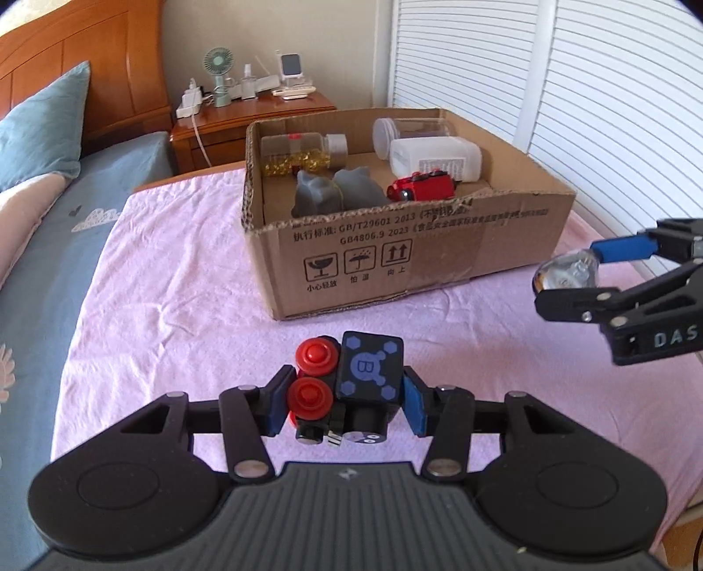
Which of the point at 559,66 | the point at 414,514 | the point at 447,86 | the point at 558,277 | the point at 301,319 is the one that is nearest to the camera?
the point at 414,514

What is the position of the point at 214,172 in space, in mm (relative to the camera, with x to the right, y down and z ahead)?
(-178, -163, 391)

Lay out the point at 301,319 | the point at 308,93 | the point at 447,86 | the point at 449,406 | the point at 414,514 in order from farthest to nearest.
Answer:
1. the point at 308,93
2. the point at 447,86
3. the point at 301,319
4. the point at 449,406
5. the point at 414,514

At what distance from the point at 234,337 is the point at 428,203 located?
15.1 cm

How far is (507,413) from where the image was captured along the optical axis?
8.4 cm

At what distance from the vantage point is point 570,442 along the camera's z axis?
0.194 feet

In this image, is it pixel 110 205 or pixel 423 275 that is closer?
pixel 423 275

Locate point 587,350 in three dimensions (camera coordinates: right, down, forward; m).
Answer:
(0.188, 0.043, 0.203)

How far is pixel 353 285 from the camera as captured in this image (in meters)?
0.216

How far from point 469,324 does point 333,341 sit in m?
0.122

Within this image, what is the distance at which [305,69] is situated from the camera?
1.035m

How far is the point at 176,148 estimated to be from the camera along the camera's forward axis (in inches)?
29.78

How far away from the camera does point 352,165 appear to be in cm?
37.3

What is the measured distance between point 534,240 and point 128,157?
913 mm

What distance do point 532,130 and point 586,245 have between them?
41.1 centimetres

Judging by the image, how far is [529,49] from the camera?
47.5cm

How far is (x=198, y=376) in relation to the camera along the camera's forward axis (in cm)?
19.3

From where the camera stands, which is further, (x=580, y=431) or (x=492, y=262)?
(x=492, y=262)

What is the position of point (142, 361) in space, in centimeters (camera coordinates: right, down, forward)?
(-14.6, 4.7, 19.6)

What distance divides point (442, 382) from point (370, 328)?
6.1 cm

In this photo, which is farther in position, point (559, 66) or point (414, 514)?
point (559, 66)

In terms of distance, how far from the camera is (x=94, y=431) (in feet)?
0.513

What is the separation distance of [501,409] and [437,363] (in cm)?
11.1
